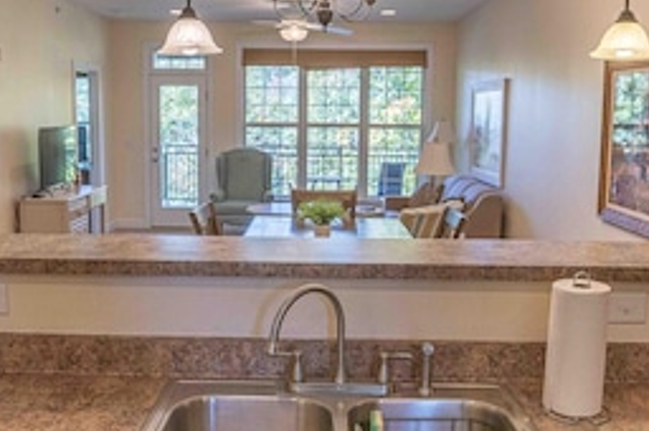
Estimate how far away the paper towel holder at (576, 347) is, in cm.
156.8
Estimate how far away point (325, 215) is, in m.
4.828
